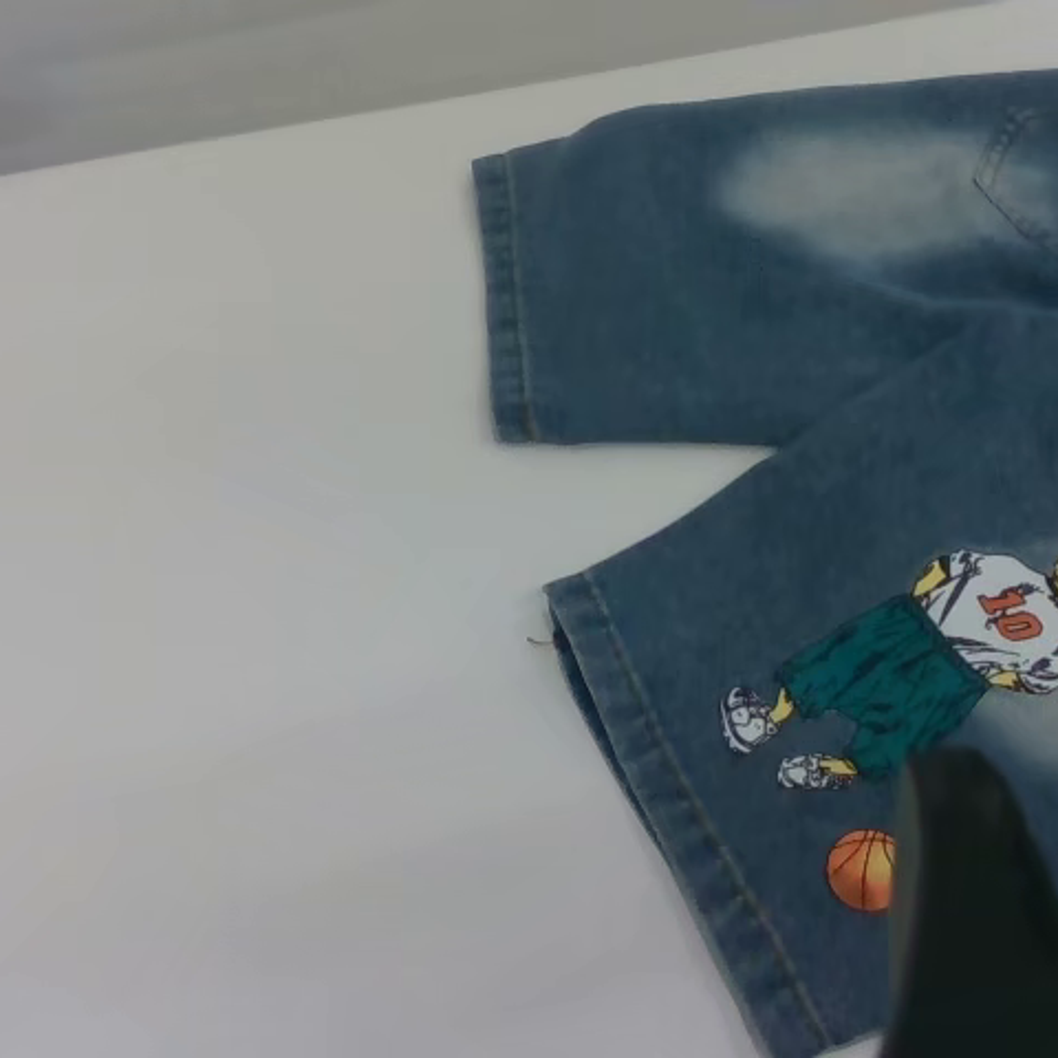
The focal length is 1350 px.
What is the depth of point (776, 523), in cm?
53.3
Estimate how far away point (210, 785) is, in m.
0.479
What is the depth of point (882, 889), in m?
0.442
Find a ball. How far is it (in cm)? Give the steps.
Pixel: (865, 858)
Edge pixels: (860, 832), (860, 909)
Span in the image = 909 − 832 = 77 px
Physical span ≈ 2.6 cm
Depth = focal length × physical span / span in the image = 1350 × 2.6 / 77 = 45.6 cm
